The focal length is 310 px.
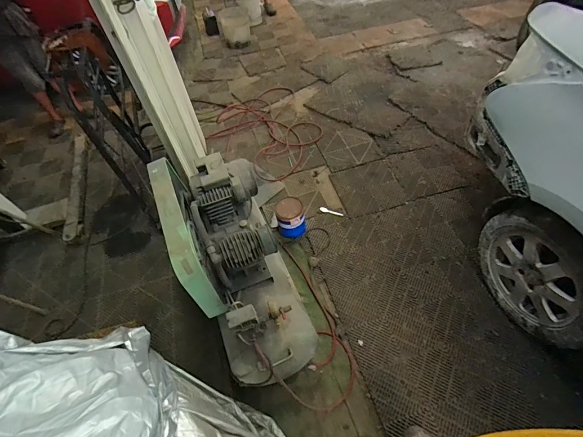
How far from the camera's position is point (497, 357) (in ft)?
4.619

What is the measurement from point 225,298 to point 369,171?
4.645 ft

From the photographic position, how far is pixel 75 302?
1765 mm

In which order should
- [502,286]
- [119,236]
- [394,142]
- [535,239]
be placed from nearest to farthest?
[535,239] < [502,286] < [119,236] < [394,142]

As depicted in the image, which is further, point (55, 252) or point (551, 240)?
point (55, 252)

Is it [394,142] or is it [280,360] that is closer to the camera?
[280,360]

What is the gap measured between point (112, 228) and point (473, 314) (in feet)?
7.241

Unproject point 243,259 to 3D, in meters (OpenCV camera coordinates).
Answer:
(-0.152, 0.129, 0.989)

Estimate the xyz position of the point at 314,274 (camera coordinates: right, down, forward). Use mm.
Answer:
(125, 305, 1706)

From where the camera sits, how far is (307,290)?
1661mm

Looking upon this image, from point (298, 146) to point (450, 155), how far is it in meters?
1.094

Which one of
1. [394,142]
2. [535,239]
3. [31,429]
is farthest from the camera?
[394,142]

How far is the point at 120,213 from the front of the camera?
2.094m

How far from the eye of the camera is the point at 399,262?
5.731ft

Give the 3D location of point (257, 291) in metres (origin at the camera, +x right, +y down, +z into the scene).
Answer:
(-0.129, 0.277, 1.190)

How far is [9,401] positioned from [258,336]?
678mm

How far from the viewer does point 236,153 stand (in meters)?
2.372

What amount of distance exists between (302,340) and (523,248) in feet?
3.290

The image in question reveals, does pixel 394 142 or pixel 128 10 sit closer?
pixel 128 10

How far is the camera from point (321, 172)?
2213mm

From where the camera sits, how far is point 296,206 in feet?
5.777

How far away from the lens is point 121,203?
6.825 ft

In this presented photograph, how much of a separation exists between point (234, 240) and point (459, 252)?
138.7cm
